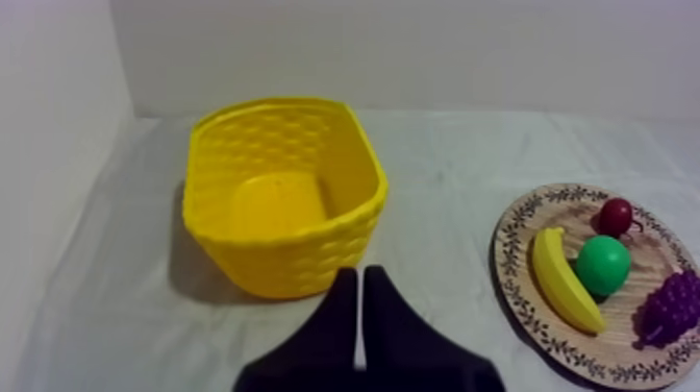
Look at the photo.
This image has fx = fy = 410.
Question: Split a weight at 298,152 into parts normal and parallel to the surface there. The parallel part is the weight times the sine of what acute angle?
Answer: 80°

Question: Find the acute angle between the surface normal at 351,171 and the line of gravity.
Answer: 78°

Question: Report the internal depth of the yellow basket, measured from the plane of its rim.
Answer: 113 mm

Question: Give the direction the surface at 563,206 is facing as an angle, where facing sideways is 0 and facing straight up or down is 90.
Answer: 80°

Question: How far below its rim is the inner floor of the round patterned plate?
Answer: 12 mm

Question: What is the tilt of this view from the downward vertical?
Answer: 48°

